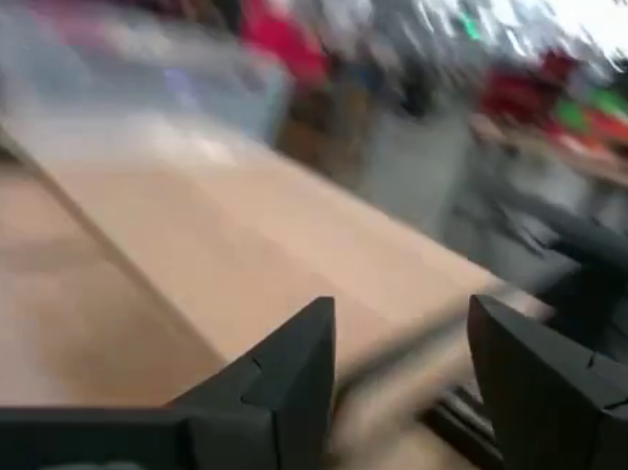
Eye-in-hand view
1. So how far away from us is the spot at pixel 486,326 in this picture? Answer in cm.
Roughly 9.0 centimeters from the viewpoint.
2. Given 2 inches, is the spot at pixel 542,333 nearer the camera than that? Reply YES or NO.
NO.
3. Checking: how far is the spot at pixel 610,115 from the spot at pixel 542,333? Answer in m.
About 2.923 meters.
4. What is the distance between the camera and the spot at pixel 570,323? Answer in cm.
Roughly 209.2 centimeters.
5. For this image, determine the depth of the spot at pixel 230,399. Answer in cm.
That's 6.0 centimeters.
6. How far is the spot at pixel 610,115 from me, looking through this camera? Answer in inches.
Roughly 94.9 inches.
